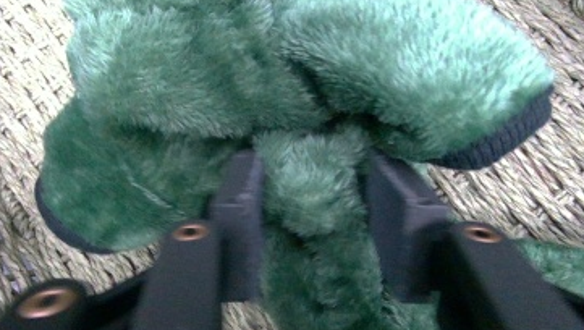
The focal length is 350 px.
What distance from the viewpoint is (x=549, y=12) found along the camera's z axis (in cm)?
14.9

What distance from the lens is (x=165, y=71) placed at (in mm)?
105

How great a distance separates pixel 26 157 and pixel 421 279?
7.10 inches

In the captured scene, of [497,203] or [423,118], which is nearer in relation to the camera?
[423,118]

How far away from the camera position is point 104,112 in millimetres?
89

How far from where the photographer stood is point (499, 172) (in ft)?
0.473

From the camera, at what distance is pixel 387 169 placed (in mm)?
87

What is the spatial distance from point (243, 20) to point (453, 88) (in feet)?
0.178

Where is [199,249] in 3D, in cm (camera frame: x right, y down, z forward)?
(-1.7, 1.5, 6.4)

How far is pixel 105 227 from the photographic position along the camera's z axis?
118mm

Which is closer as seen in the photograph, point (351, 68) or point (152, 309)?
point (152, 309)

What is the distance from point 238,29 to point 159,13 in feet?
0.077

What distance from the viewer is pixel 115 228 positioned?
0.371 feet

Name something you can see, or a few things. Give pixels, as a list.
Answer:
- green cloth (304,57)

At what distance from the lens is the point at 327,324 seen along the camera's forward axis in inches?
4.83

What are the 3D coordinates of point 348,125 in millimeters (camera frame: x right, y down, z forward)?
(15, -11, 93)

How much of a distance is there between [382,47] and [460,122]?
2.4 cm

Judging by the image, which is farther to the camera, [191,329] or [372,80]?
[372,80]
